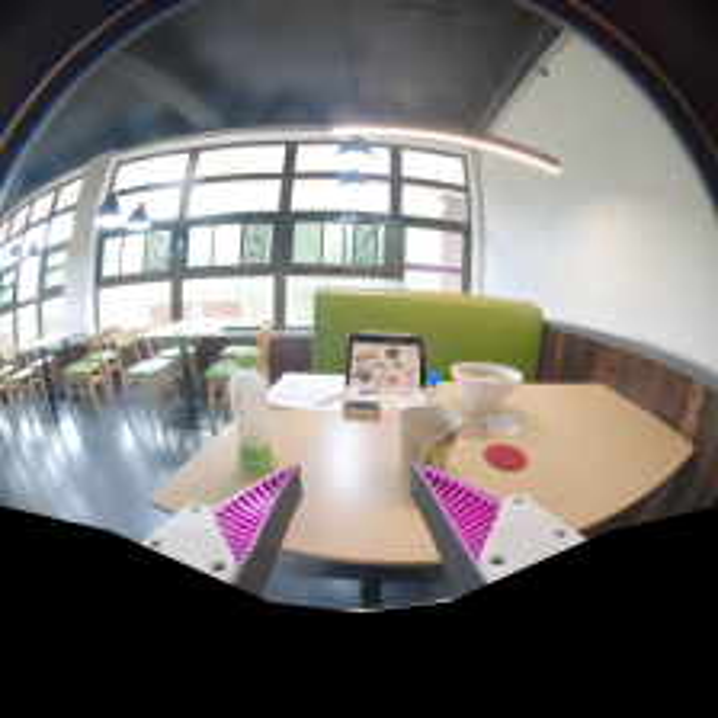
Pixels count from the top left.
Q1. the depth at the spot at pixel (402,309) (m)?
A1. 1.413 m

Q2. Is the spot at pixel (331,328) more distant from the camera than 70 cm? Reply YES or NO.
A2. YES

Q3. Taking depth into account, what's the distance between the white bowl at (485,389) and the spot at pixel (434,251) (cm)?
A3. 343.6 cm

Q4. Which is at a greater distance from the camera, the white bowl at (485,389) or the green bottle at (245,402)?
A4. the white bowl

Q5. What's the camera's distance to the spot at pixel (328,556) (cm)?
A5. 25.3 cm

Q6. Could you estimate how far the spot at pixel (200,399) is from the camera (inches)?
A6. 99.4 in

